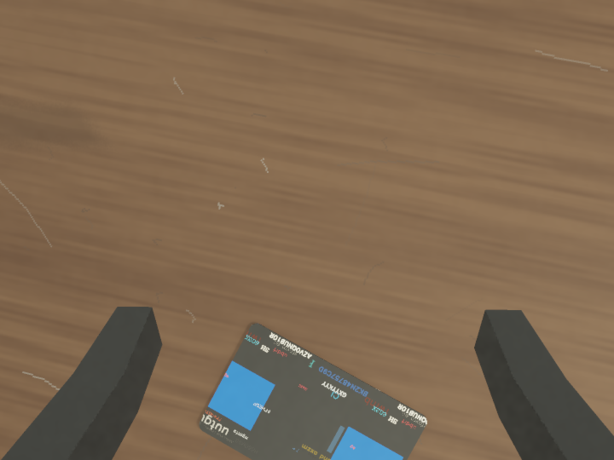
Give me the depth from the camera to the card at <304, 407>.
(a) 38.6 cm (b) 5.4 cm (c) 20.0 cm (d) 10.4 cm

(c) 20.0 cm

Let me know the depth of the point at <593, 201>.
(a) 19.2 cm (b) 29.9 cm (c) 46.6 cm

(a) 19.2 cm

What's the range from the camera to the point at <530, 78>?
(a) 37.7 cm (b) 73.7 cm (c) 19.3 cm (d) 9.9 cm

(c) 19.3 cm

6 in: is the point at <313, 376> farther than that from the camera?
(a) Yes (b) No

(a) Yes

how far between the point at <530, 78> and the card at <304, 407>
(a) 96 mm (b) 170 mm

(b) 170 mm

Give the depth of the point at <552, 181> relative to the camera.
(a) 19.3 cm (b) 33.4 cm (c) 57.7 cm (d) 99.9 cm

(a) 19.3 cm

